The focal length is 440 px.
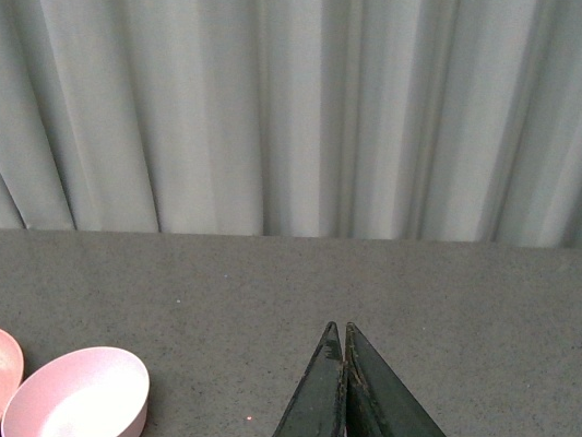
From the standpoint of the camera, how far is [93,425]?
0.397 metres

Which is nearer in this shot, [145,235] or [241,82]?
[241,82]

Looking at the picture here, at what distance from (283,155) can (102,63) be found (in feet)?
0.897

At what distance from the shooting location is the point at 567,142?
61.3 centimetres

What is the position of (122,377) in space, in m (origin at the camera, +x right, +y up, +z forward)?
(-0.166, -0.157, 0.422)

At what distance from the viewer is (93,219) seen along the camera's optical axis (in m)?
0.720

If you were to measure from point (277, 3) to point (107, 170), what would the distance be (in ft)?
1.120

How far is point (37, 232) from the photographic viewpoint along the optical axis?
28.32 inches

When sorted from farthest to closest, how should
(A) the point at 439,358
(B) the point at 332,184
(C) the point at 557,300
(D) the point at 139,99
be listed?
(B) the point at 332,184, (D) the point at 139,99, (C) the point at 557,300, (A) the point at 439,358

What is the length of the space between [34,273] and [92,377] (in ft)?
0.883

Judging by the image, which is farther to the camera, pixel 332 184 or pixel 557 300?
pixel 332 184

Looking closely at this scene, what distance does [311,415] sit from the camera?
0.228 feet

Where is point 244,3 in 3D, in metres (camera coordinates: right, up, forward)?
(-0.058, 0.268, 0.551)

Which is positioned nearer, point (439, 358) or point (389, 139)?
point (439, 358)

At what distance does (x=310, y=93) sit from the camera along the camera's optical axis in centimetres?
59.7

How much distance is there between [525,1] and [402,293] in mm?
389

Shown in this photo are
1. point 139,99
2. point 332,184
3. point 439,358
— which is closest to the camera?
point 439,358

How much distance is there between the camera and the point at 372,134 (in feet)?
2.129

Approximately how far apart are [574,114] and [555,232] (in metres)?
0.189

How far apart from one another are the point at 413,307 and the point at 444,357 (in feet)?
0.288

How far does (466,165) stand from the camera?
0.651m

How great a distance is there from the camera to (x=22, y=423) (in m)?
0.374

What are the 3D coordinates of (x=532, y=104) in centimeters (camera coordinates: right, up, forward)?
(35.0, 16.5, 63.0)
